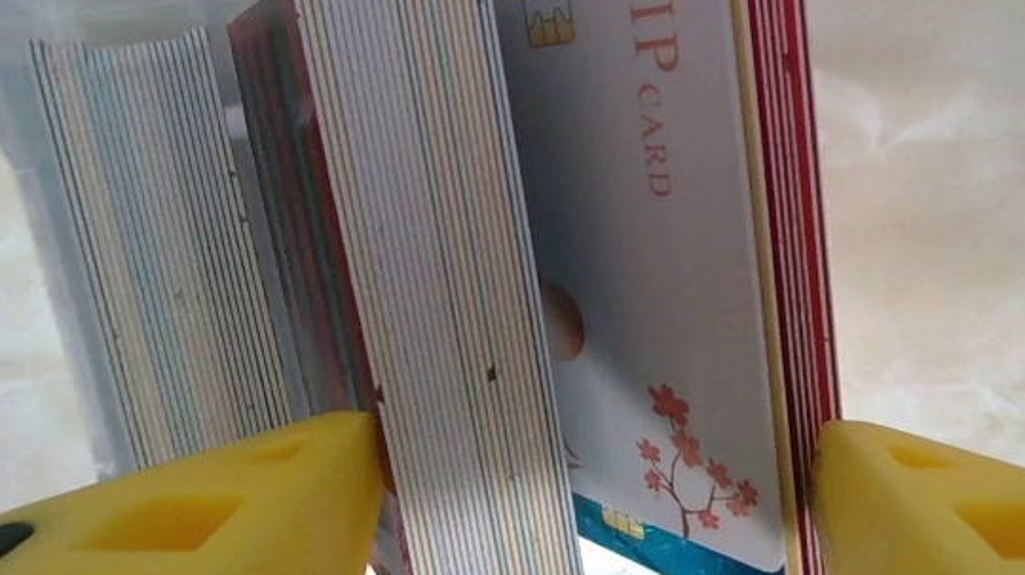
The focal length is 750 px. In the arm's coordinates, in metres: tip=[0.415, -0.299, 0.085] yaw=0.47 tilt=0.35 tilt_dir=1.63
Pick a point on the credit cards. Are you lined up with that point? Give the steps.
Credit cards: pixel (644, 251)
Where the gripper would land: (584, 405)
Error right in the image ≈ 0.006 m
Error up in the image ≈ 0.024 m
Image right, in the arm's axes = (cos(yaw), sin(yaw)) = (cos(0.47), sin(0.47)) = (0.892, 0.453)
Image up, in the arm's axes = (-sin(yaw), cos(yaw)) = (-0.453, 0.892)
Move = error right × image right + error up × image up = 0.006 × (0.892, 0.453) + 0.024 × (-0.453, 0.892) = (-0.006, 0.024) m
Target = tip + move = (0.415, -0.299) + (-0.006, 0.024) = (0.409, -0.275) m
Distance to move = √((-0.006)² + 0.024²) = 0.025 m
Lined up (within 0.02 m)? 0.025 ≥ 0.02, so no
